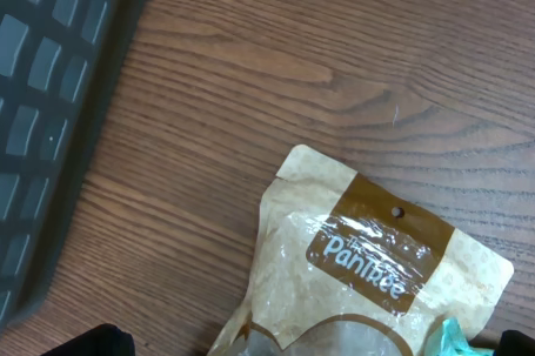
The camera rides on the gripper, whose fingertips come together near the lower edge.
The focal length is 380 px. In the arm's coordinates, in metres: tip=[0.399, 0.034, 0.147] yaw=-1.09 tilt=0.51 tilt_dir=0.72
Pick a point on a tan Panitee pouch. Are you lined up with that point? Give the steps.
Tan Panitee pouch: at (369, 270)
Where the gripper would land: (336, 279)
Error right in the picture ≈ 0.019 m
Error up in the picture ≈ 0.006 m
Picture right, in the arm's axes = (cos(yaw), sin(yaw)) = (cos(-1.09), sin(-1.09)) = (0.462, -0.887)
Picture up, in the arm's axes = (-sin(yaw), cos(yaw)) = (0.887, 0.462)
Move = error right * picture right + error up * picture up = 0.019 * (0.462, -0.887) + 0.006 * (0.887, 0.462) = (0.014, -0.014) m
Goal = tip + move = (0.399, 0.034) + (0.014, -0.014) = (0.413, 0.020) m
Length of the move = sqrt(0.014^2 + (-0.014)^2) = 0.01980 m
Lined up (within 0.02 m)? 0.01980 < 0.02, so yes
